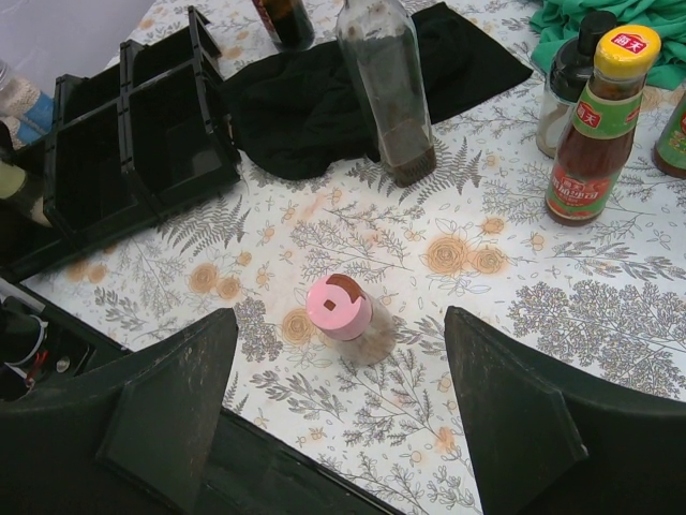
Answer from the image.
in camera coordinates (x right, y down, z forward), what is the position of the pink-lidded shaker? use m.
[0.003, 0.040, 0.324]
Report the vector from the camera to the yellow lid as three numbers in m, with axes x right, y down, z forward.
[0.169, -0.126, 0.248]
